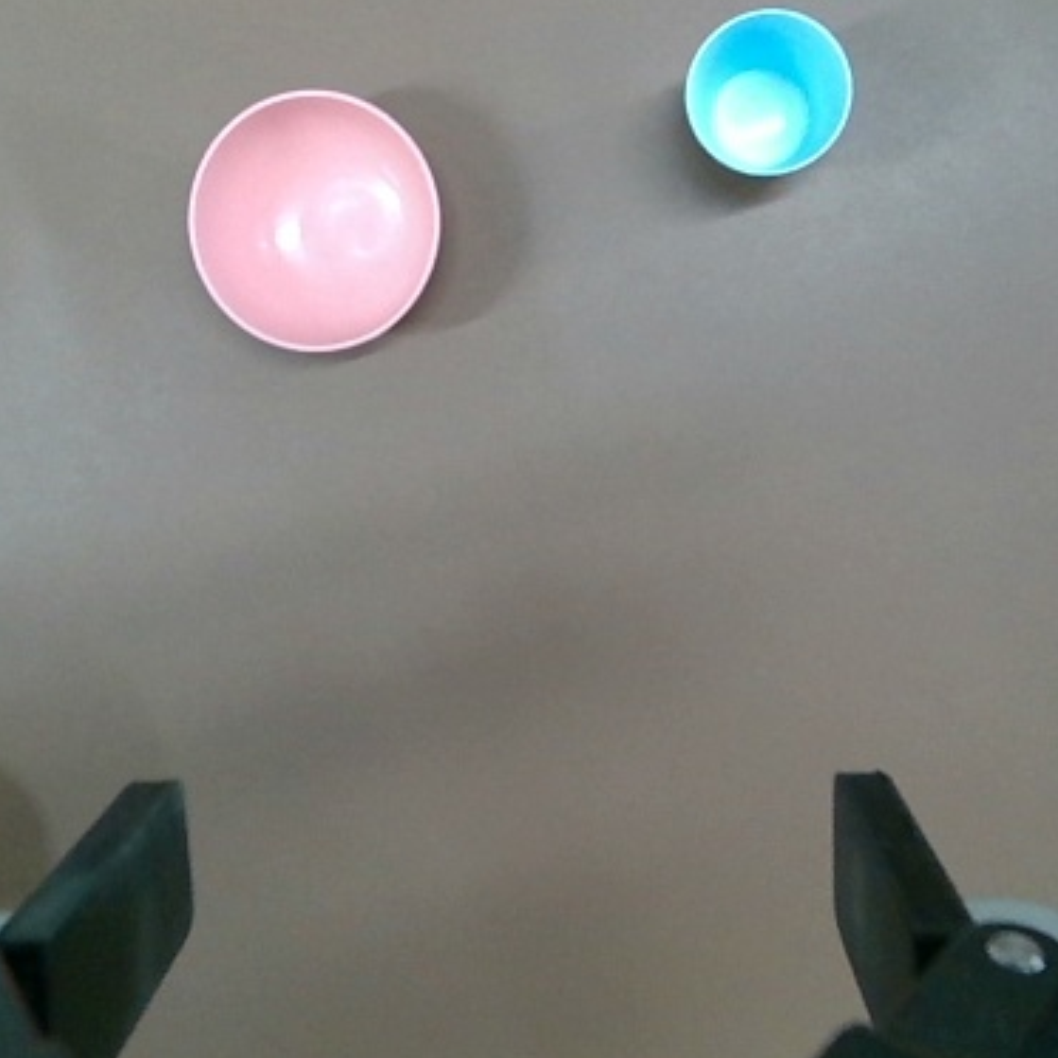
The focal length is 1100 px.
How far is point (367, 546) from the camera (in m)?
0.63
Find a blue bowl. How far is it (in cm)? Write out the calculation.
Location: (767, 95)
Endpoints: (685, 92), (852, 92)
Apparent size = 852 - 685 = 167 px
True size ≈ 8.2 cm
Distance from the camera = focal length · true size / apparent size = 1100 · 8.2 / 167 = 54.0 cm
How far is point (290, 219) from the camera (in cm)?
60.4
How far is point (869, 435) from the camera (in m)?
0.59
